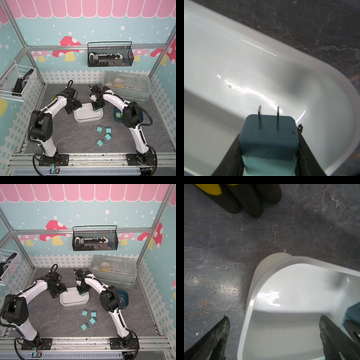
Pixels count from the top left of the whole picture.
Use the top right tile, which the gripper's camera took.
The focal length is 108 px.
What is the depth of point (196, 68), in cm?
15.4
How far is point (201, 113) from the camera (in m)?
0.181
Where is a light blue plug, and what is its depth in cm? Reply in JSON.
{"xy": [269, 137], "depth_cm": 7.5}
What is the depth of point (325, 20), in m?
0.111
